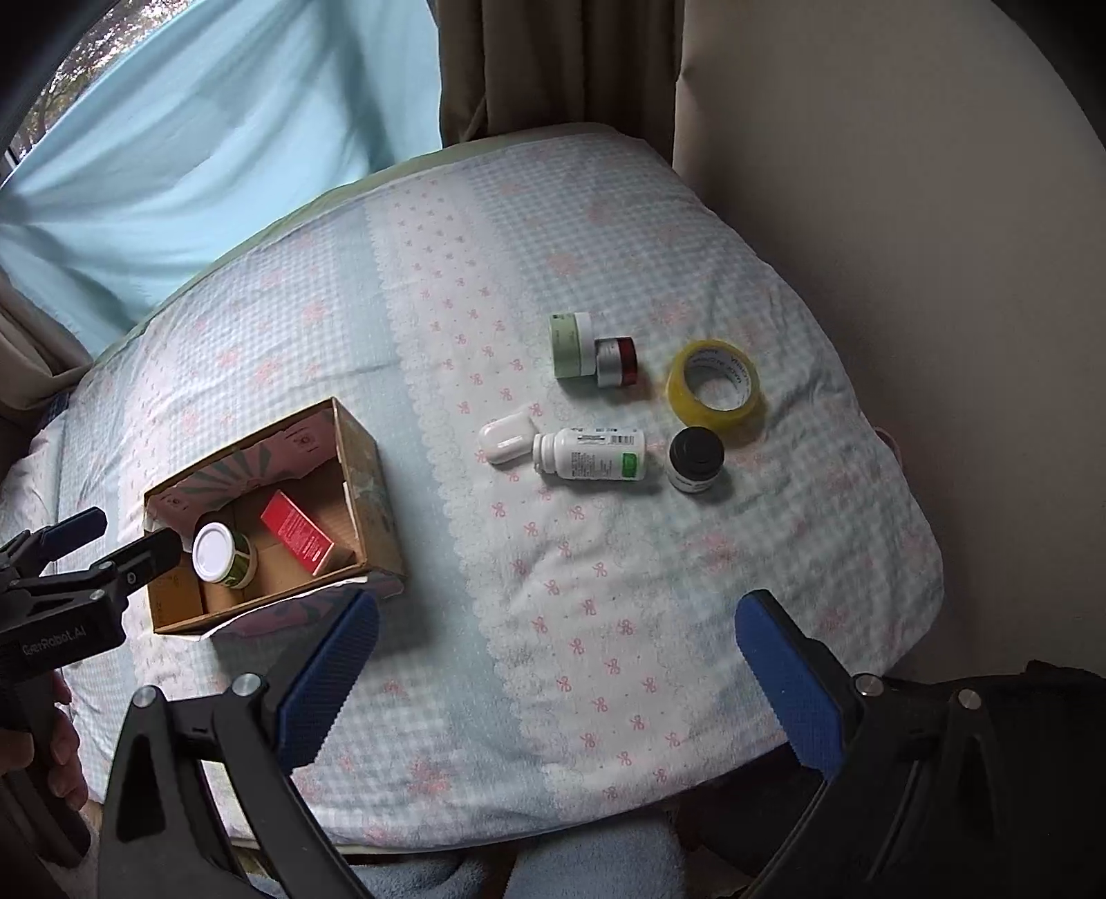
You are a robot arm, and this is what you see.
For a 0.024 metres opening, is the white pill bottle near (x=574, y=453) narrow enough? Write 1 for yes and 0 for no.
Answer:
0
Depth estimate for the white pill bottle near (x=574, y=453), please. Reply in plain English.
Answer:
Maybe 0.389 metres.
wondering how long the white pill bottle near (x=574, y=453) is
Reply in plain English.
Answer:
Estimated 0.105 metres.
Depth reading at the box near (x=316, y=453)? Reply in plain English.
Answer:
Looks like 0.413 metres.
